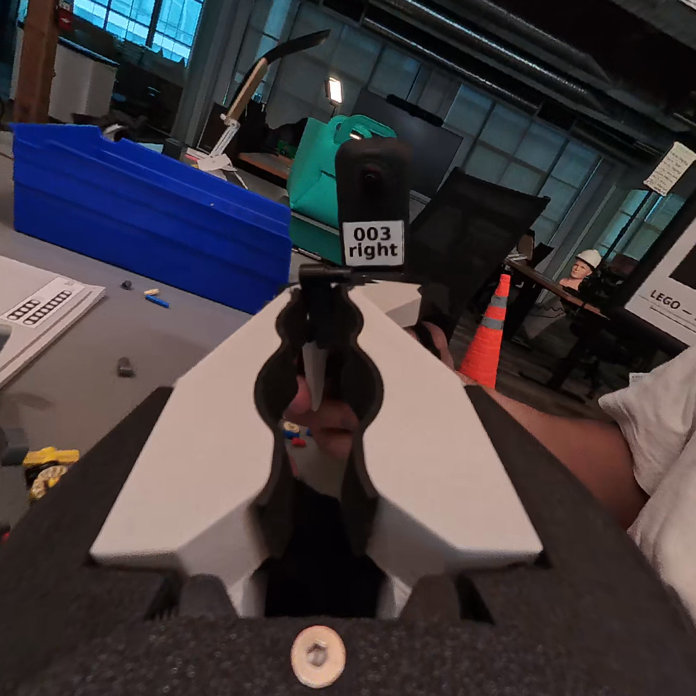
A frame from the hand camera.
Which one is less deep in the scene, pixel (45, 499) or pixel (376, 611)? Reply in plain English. pixel (45, 499)
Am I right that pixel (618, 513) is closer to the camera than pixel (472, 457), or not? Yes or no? No
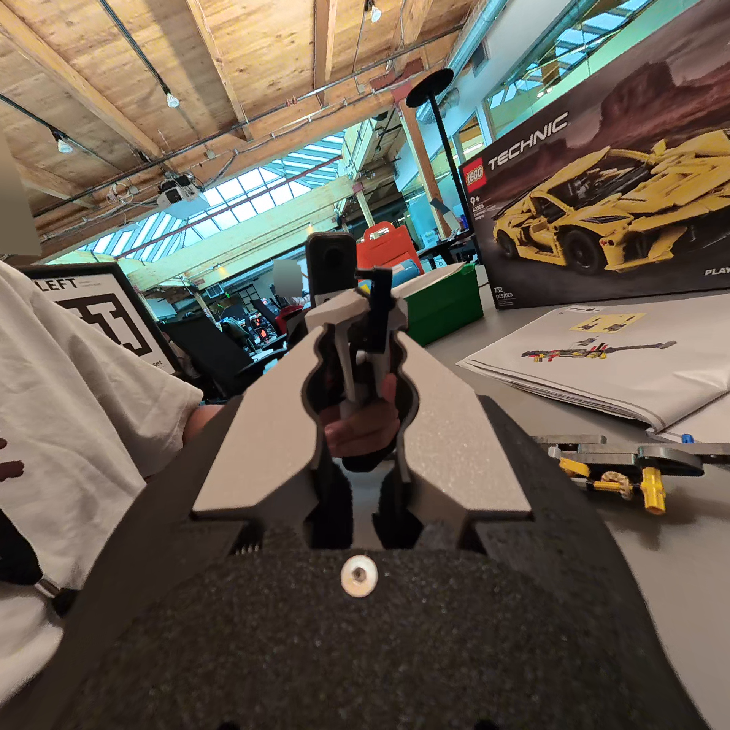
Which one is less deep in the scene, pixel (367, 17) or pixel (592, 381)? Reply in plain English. pixel (592, 381)
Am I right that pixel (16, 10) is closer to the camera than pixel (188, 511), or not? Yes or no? No
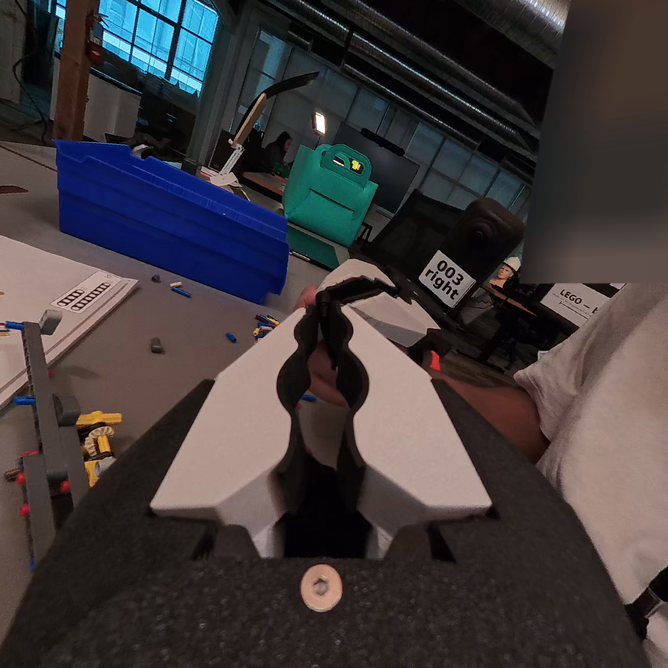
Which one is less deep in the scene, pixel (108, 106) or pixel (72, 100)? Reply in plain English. pixel (72, 100)
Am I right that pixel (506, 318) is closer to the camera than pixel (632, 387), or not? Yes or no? No
